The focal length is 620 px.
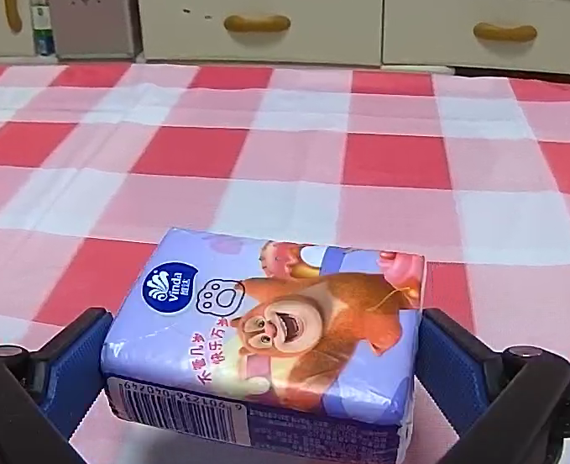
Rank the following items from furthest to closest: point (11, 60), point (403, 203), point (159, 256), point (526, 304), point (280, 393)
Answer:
point (11, 60) → point (403, 203) → point (526, 304) → point (159, 256) → point (280, 393)

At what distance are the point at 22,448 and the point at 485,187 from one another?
0.789ft

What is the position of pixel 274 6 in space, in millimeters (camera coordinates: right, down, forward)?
(-19, -438, 1168)

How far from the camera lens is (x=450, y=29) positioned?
3.775 ft

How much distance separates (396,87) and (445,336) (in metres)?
0.277

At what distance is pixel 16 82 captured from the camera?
15.44 inches

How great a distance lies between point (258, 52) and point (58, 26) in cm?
44.6

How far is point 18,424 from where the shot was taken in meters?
0.072

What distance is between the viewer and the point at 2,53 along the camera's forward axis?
1329 mm

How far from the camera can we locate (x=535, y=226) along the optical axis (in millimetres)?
246

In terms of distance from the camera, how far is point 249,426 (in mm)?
113

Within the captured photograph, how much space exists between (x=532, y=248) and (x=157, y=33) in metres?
1.136

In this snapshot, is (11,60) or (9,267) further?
(11,60)

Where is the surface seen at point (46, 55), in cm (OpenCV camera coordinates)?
(-54.5, -39.4, 131.6)

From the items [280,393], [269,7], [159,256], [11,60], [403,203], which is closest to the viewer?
[280,393]

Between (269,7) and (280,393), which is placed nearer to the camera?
(280,393)

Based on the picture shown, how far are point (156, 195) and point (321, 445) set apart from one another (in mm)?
181

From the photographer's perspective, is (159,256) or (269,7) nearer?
(159,256)

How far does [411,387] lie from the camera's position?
10.6 cm

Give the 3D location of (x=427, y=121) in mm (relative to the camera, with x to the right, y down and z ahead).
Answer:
(77, -58, 327)

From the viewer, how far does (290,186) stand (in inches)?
10.84

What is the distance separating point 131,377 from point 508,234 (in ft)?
0.581

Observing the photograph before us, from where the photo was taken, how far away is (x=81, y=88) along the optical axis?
378 millimetres
